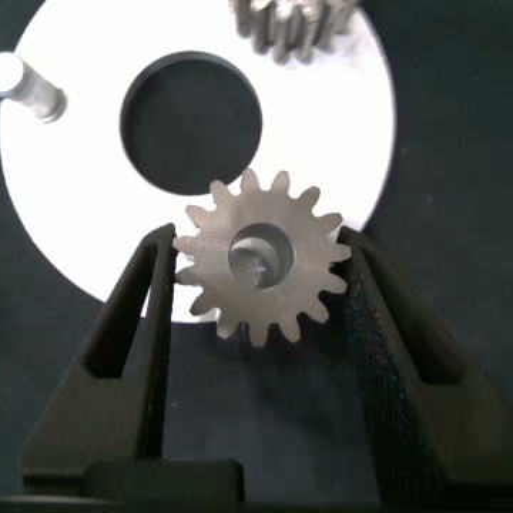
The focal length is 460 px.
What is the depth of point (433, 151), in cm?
16.0
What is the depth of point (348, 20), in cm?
13.8
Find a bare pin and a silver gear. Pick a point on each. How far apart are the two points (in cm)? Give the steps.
Bare pin: pixel (24, 86), depth ≈ 13.9 cm
Silver gear: pixel (261, 275), depth ≈ 11.1 cm
Gap in the image plane ≈ 8.9 cm
Depth gap = 13.9 - 11.1 = 2.8 cm
Straight-line distance = sqrt(gap in the image plane^2 + depth gap^2) = sqrt(8.9^2 + 2.8^2) = 9.3 cm
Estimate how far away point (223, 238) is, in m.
0.10
